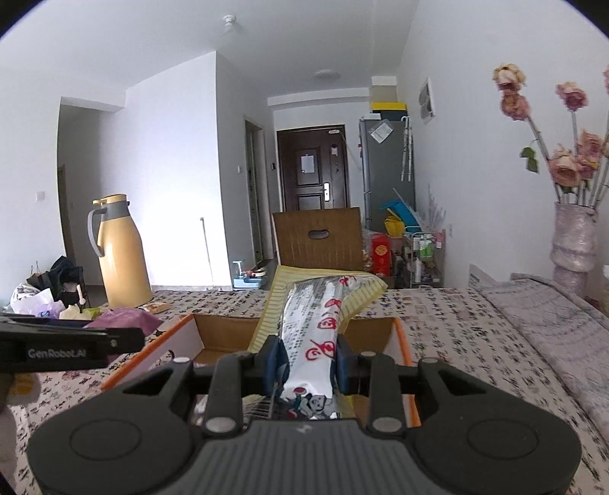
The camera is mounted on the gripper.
<question>Point (141, 336) and point (252, 323): which one is nearer to the camera?
Options: point (141, 336) | point (252, 323)</question>
<answer>point (141, 336)</answer>
<question>is point (428, 213) nearer to camera compared to point (211, 203)
Options: Yes | No</question>
<answer>Yes</answer>
<question>From where the camera stands, is point (168, 379) or point (419, 209) closer?
Options: point (168, 379) | point (419, 209)</question>
<answer>point (168, 379)</answer>
<question>Please give distance of point (211, 203) from point (366, 154).
Options: 1.70 meters | 1.18 meters</question>
<answer>1.70 meters</answer>
<question>How much is the distance from point (419, 209) to point (428, 213)?
Options: 0.36 meters | 0.76 meters</question>
<answer>0.36 meters</answer>
